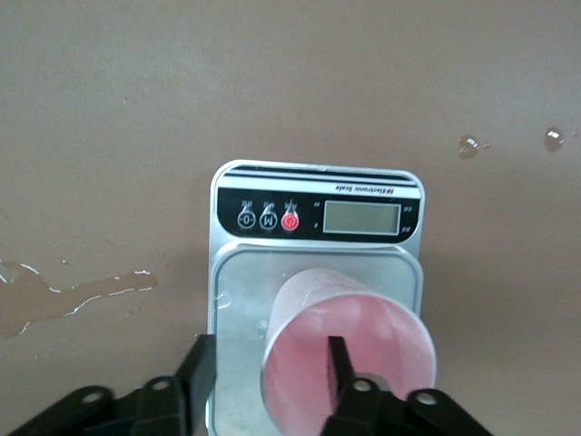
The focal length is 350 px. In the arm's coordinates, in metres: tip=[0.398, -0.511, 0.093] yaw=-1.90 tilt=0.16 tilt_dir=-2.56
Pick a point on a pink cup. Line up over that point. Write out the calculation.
Pink cup: at (392, 331)
Going straight down, the gripper lands at: (270, 351)
Offset right in the image ≈ 0.069 m
Offset up in the image ≈ -0.006 m (as if seen from straight overhead; perspective puts the point's pixel above the landing spot)
Image right, in the arm's axes = (cos(yaw), sin(yaw)) = (cos(-1.90), sin(-1.90)) = (-0.323, -0.946)
Image up, in the arm's axes = (-sin(yaw), cos(yaw)) = (0.946, -0.323)
Move = offset right × image right + offset up × image up = 0.069 × (-0.323, -0.946) + (-0.006) × (0.946, -0.323) = (-0.028, -0.063) m
Target = tip + move = (0.398, -0.511) + (-0.028, -0.063) = (0.370, -0.574) m
Length of the move = √((-0.028)² + (-0.063)²) = 0.069 m
Lined up before moving (within 0.02 m)? 0.069 ≥ 0.02, so no
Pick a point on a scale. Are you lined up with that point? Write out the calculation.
Scale: at (285, 220)
Going straight down, the gripper lands at: (270, 351)
Offset right in the image ≈ 0.017 m
Offset up in the image ≈ 0.048 m
Image right, in the arm's axes = (cos(yaw), sin(yaw)) = (cos(-1.90), sin(-1.90)) = (-0.323, -0.946)
Image up, in the arm's axes = (-sin(yaw), cos(yaw)) = (0.946, -0.323)
Move = offset right × image right + offset up × image up = 0.017 × (-0.323, -0.946) + 0.048 × (0.946, -0.323) = (0.040, -0.032) m
Target = tip + move = (0.398, -0.511) + (0.040, -0.032) = (0.438, -0.543) m
Length of the move = √(0.040² + (-0.032)²) = 0.051 m
Lined up (within 0.02 m)? 0.051 ≥ 0.02, so no
